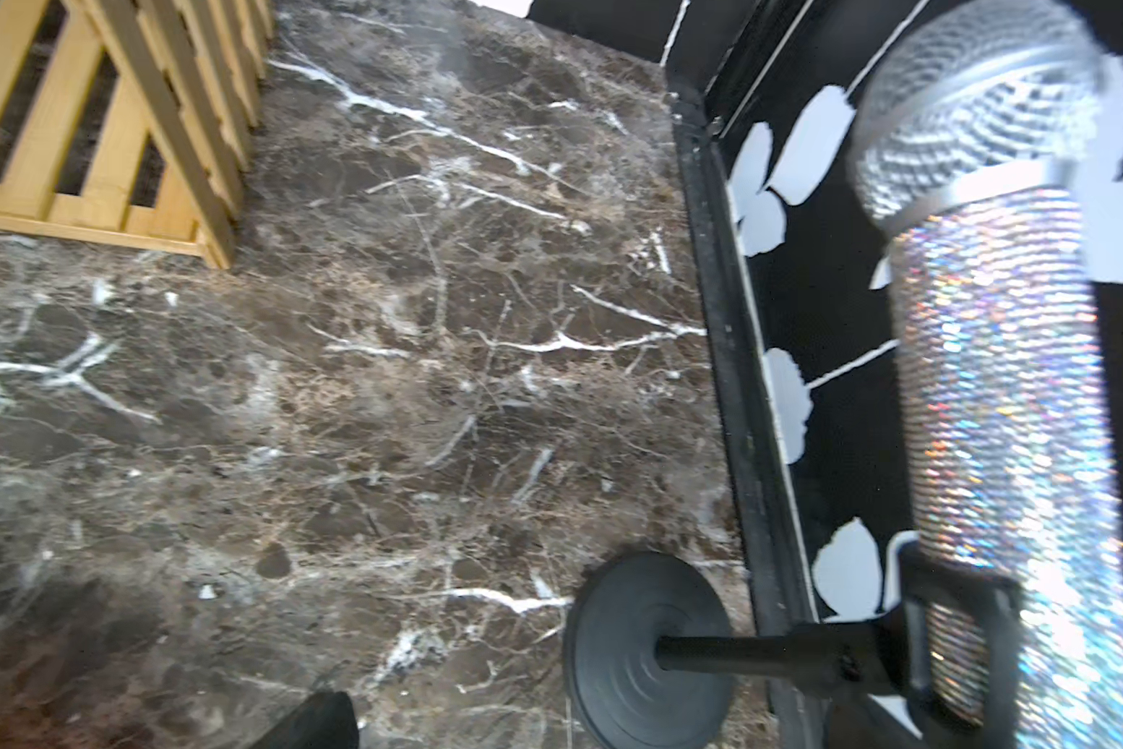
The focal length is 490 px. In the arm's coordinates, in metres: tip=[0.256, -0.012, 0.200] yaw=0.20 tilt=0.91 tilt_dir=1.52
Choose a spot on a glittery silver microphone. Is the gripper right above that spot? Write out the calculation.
Glittery silver microphone: at (973, 134)
Spot straight below the gripper: (478, 674)
Gap right in the image: about 0.072 m
Gap up in the image: about 0.110 m
Image right, in the arm's axes = (cos(yaw), sin(yaw)) = (cos(0.20), sin(0.20)) = (0.980, 0.199)
Image up, in the arm's axes = (-sin(yaw), cos(yaw)) = (-0.199, 0.980)
Move = gap right * image right + gap up * image up = 0.072 * (0.980, 0.199) + 0.110 * (-0.199, 0.980) = (0.049, 0.122) m
Goal = tip + move = (0.256, -0.012) + (0.049, 0.122) = (0.305, 0.110) m
Length of the move = sqrt(0.049^2 + 0.122^2) = 0.131 m
Lined up (within 0.02 m)? 0.131 >= 0.02, so no
